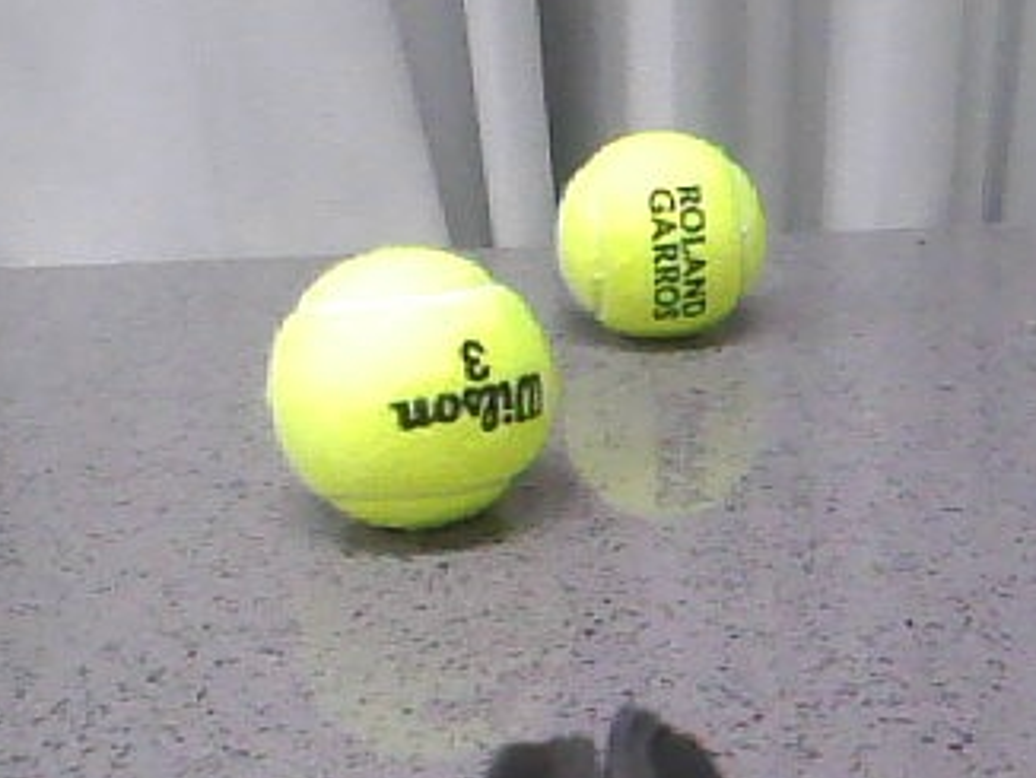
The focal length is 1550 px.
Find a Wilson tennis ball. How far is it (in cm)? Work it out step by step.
Pixel: (414, 389)
Opposite edges: (324, 496), (494, 278)
Span in pixels = √((494 − 324)² + (496 − 278)²) = 276 px
Real span ≈ 6.4 cm
Depth = focal length × real span / span in pixels = 1550 × 6.4 / 276 = 35.9 cm
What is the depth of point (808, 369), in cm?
48.5
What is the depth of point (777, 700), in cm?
30.1
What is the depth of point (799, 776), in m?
0.277
